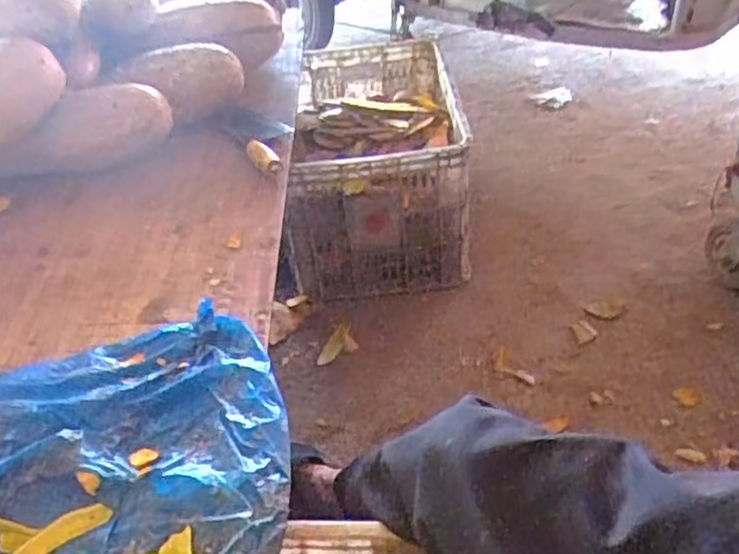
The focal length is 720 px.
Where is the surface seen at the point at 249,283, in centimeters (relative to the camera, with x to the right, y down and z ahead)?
(-14.1, 0.8, 84.2)

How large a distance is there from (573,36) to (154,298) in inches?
46.64

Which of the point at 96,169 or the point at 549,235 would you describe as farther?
the point at 549,235

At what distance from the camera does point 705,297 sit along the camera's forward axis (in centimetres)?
125.6

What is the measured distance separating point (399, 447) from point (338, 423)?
0.549 m

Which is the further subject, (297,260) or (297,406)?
(297,260)

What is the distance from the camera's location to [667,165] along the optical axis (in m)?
1.672

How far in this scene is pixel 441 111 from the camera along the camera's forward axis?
1410mm

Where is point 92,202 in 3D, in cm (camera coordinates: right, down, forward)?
(-39.9, -10.7, 103.4)

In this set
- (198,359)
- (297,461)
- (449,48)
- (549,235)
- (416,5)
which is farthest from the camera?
(416,5)

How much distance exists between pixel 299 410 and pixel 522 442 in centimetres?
66.1

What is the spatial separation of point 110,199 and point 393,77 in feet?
3.039

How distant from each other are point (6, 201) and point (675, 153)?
1.433 m

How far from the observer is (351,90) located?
5.880ft

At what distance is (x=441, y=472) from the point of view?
562 millimetres

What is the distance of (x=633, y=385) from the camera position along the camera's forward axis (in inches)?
45.30

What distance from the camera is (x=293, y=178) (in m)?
1.194

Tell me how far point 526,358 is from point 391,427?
0.263m

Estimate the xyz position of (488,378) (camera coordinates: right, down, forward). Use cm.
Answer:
(19.8, 16.8, 119.6)

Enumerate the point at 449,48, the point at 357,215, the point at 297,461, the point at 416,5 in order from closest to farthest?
the point at 297,461, the point at 357,215, the point at 449,48, the point at 416,5

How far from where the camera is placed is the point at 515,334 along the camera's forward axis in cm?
125.1

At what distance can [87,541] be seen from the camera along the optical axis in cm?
59.7

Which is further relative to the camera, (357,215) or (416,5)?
(416,5)
